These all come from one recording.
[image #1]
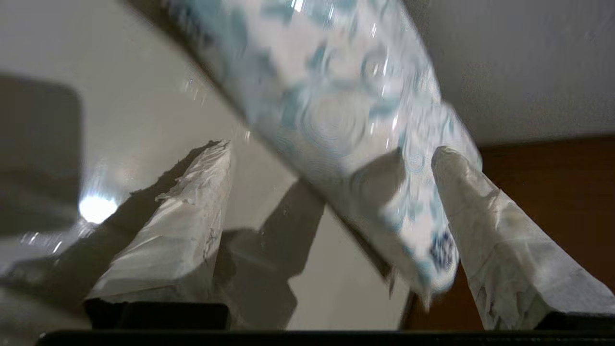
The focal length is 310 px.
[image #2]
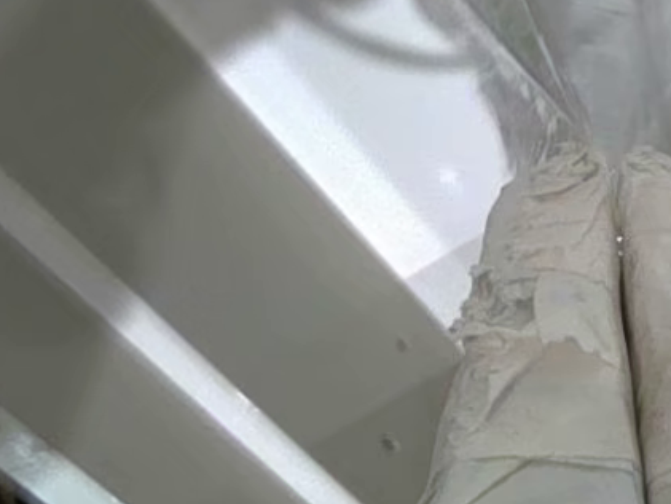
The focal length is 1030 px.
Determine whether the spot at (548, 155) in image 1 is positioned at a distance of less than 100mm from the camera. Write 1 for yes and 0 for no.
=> 0
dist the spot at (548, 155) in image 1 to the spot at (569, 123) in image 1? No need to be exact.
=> I get 26mm.
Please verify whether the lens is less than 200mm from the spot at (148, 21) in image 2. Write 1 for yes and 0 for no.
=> 0
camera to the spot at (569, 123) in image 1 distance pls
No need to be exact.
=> Looks like 220mm.
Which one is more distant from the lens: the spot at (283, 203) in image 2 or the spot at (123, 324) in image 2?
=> I think the spot at (283, 203) in image 2.
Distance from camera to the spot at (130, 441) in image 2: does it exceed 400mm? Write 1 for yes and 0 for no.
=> 0
